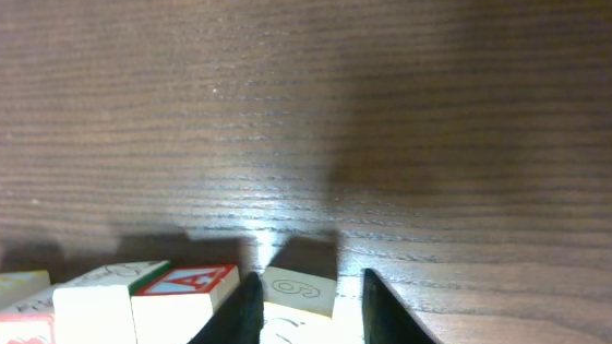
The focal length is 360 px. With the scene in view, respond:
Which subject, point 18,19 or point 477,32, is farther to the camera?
point 18,19

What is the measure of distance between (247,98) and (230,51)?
0.064 ft

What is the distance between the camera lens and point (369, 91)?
133 millimetres

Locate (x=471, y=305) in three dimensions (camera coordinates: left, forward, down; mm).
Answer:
(-63, 134, 51)

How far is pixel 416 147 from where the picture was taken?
0.132m

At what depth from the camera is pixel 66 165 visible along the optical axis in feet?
0.505

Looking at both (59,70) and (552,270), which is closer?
(552,270)

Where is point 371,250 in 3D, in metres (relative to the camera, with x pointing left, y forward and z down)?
(-0.025, 0.138, 0.031)

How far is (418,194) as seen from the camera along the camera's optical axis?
0.134m

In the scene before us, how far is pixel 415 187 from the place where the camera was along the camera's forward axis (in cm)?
13.4

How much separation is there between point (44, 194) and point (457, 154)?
0.577 ft

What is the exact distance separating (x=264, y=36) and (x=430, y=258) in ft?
0.349

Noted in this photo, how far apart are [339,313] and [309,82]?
0.303ft

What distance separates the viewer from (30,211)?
15.9 centimetres

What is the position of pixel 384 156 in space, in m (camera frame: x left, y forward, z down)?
(-0.030, 0.134, -0.006)

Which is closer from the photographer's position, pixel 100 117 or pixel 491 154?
pixel 491 154

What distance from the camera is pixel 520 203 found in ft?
0.422

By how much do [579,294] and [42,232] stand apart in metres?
0.222

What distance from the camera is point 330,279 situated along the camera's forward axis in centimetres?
14.1

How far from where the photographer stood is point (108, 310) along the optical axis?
0.123 metres

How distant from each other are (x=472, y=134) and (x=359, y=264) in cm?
6.5
